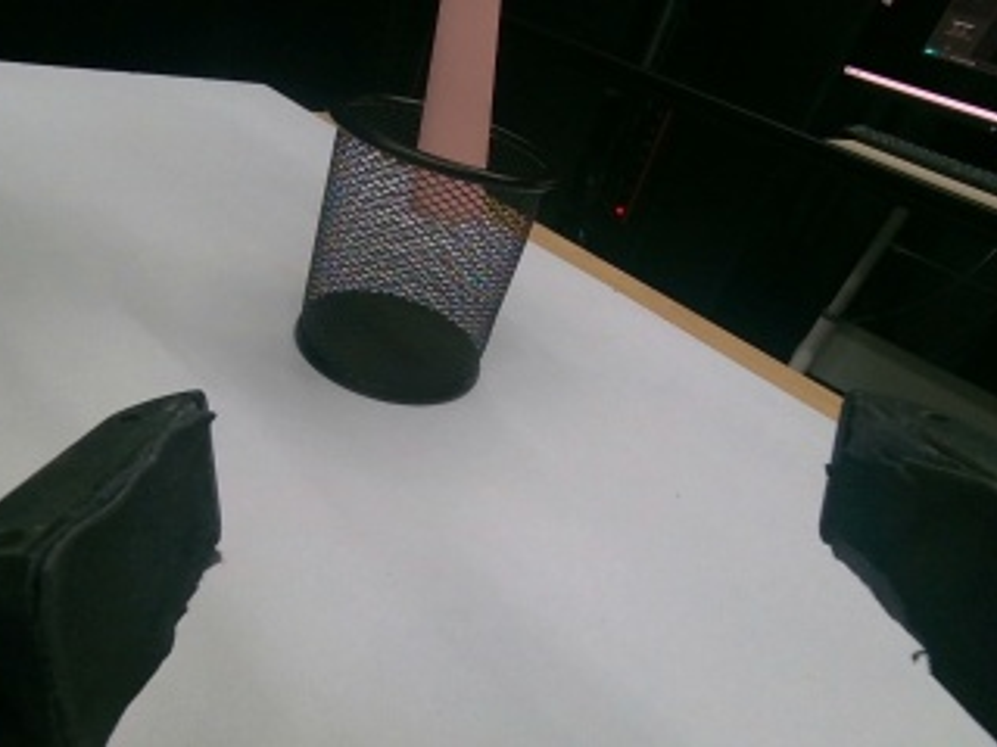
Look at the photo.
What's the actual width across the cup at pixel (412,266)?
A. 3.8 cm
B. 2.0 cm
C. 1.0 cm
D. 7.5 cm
D.
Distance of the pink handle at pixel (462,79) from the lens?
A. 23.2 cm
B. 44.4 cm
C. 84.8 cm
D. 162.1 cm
A.
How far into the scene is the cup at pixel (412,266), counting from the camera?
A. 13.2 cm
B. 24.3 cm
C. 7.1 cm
B.
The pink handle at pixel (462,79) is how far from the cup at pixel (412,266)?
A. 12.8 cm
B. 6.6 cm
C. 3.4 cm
B.
